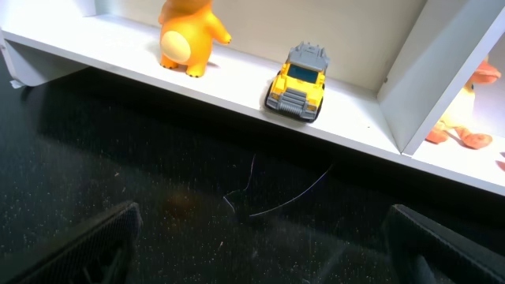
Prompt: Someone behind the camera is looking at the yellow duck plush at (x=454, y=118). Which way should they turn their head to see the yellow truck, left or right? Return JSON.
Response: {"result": "left"}

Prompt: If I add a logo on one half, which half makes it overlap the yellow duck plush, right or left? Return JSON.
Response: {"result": "right"}

